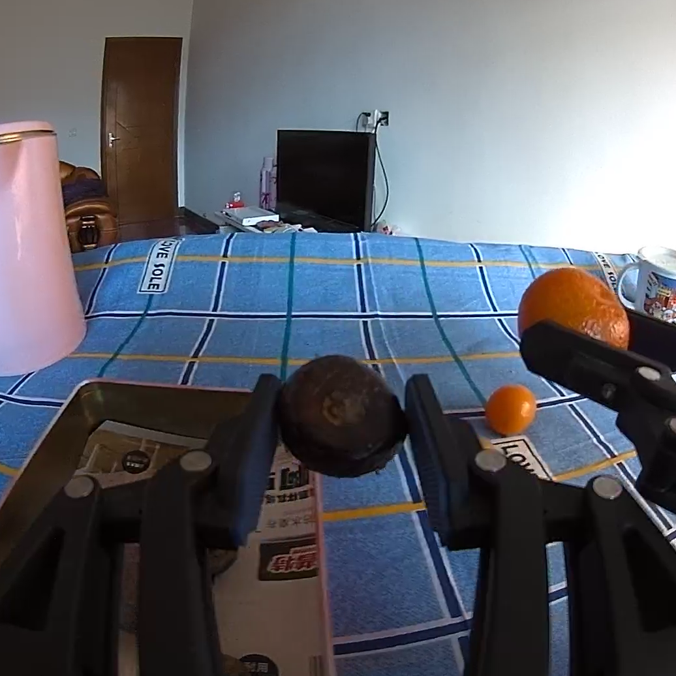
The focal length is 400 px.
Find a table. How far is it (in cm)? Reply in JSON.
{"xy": [329, 308], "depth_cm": 41.7}
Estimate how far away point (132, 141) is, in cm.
366.2
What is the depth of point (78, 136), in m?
3.195
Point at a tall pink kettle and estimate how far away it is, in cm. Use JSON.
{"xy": [9, 250], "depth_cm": 24.3}
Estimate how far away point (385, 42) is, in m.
1.623
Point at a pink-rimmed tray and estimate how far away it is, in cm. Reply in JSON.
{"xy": [48, 445], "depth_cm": 15.8}
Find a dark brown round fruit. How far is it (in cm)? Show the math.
Pixel: (342, 416)
Opposite edges: (292, 374), (387, 462)
Span in pixels = √((387 - 292)² + (462 - 374)²) = 129 px
True span ≈ 3.7 cm
Distance from the camera = focal length · true span / span in pixels = 400 · 3.7 / 129 = 11.5 cm
